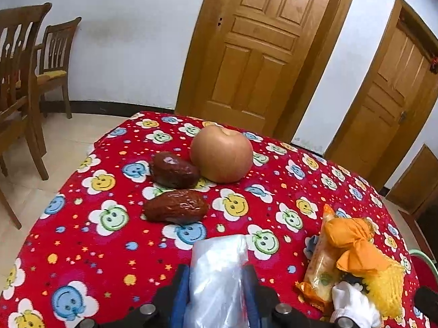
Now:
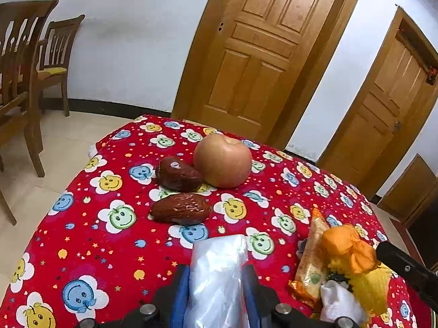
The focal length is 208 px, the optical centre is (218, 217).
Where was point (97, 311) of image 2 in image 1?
[86, 319]
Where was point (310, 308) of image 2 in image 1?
[320, 312]
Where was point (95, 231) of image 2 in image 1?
[85, 234]
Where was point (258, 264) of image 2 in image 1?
[260, 265]
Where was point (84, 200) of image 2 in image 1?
[76, 202]
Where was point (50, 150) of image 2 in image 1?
[53, 153]
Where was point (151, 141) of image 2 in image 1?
[147, 137]
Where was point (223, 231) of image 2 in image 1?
[222, 229]
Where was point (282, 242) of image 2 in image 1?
[288, 239]
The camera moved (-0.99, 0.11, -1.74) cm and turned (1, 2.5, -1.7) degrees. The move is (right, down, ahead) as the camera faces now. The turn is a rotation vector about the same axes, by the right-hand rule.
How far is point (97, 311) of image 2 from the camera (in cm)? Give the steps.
In image 1: (86, 319)
Lens distortion: too large to triangulate
Depth by eye: about 12.3 cm
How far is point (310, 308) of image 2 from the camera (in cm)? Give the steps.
In image 1: (320, 312)
Lens distortion: too large to triangulate
Depth by eye: about 17.8 cm
